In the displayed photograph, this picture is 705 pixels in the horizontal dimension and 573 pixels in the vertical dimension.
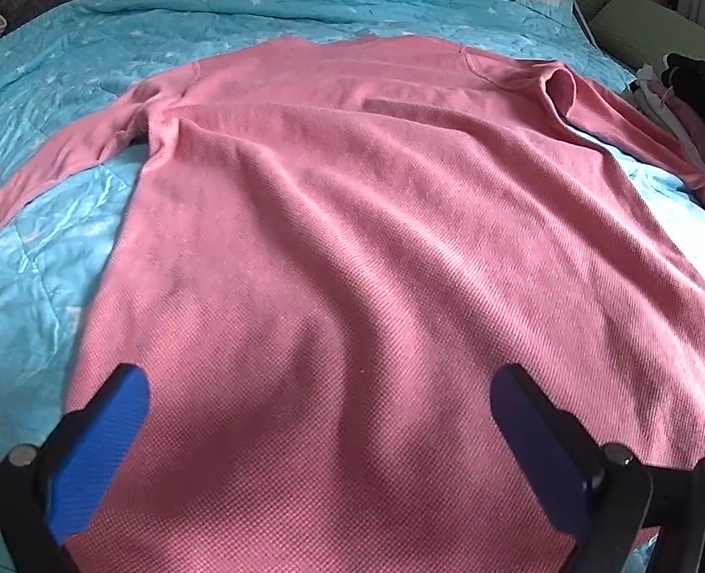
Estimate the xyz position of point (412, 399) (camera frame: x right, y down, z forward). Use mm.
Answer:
(24, 45, 155)

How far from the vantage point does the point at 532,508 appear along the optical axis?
12.4 cm

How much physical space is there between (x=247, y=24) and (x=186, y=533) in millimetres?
824

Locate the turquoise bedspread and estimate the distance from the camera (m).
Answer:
[24, 313], 0.188 m

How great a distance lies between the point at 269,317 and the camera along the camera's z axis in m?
0.18

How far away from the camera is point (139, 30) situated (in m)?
0.66

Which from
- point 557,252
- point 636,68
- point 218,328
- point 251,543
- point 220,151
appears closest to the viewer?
point 251,543

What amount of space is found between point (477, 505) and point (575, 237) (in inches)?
6.54

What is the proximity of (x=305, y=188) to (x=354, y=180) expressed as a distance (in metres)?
0.03

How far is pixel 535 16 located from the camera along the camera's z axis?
798 mm

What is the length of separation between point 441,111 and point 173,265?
22.0 centimetres

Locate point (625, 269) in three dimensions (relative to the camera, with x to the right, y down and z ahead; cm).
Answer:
(16.1, -0.6, 19.9)

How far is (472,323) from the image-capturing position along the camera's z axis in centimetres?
17.5

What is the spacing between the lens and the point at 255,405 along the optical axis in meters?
0.15

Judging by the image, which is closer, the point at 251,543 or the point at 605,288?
the point at 251,543

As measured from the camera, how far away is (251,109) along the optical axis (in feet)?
0.93

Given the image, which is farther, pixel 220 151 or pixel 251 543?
pixel 220 151

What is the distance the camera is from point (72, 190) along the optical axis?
261mm
